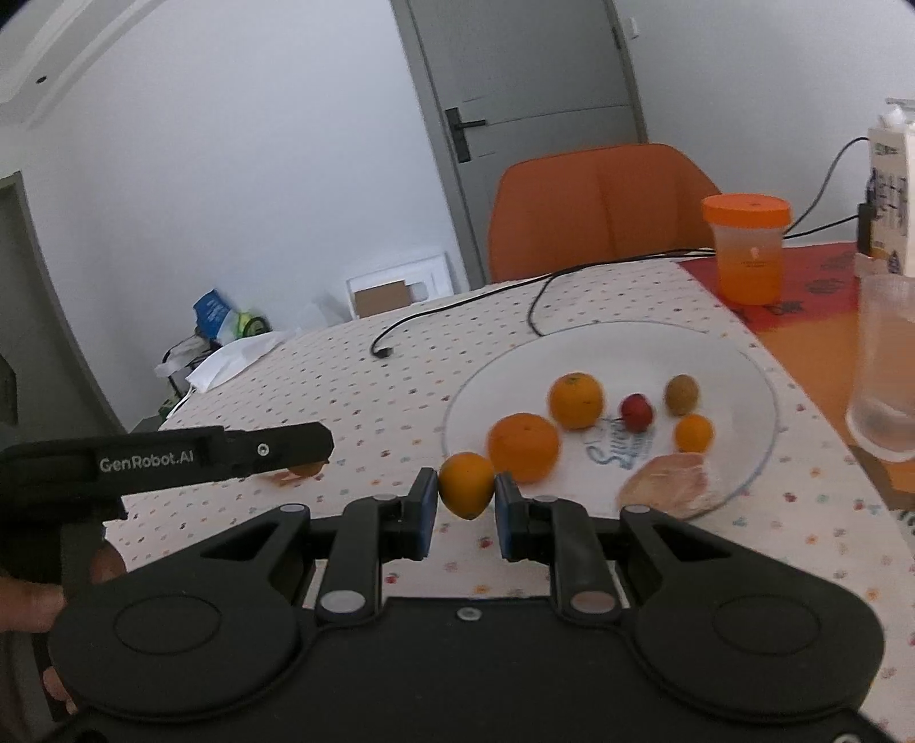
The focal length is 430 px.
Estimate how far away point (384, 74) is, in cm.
136.0
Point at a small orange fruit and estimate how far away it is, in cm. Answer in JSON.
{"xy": [466, 483], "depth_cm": 12.3}
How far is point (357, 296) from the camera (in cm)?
177.1
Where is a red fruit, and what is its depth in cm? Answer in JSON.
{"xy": [636, 411], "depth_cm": 24.9}
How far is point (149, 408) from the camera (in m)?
2.186
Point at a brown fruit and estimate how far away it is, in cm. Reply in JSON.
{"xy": [680, 394], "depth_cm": 25.0}
